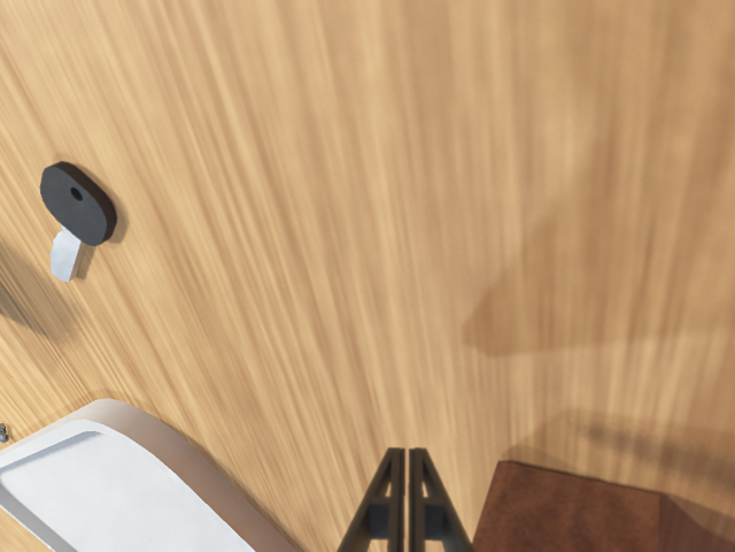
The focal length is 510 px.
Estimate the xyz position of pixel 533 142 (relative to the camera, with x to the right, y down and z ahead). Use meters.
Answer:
(0.026, -0.021, 0.079)

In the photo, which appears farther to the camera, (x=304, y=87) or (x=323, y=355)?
(x=323, y=355)

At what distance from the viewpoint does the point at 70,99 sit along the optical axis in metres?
0.12

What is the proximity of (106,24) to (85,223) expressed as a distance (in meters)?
0.06

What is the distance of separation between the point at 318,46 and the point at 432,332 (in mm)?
62

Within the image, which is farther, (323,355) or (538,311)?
(323,355)

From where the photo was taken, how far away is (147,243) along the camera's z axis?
0.14 metres

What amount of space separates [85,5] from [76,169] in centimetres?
4.5

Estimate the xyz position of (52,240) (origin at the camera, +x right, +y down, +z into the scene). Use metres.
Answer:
(-0.097, -0.011, 0.165)

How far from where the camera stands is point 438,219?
0.313ft

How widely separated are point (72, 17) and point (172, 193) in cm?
4.0

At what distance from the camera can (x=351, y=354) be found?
0.425ft

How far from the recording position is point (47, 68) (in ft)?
0.40

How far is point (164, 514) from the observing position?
0.856 feet

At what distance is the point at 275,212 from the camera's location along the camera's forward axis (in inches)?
4.49

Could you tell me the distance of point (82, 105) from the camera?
123 millimetres

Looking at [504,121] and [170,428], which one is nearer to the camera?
[504,121]
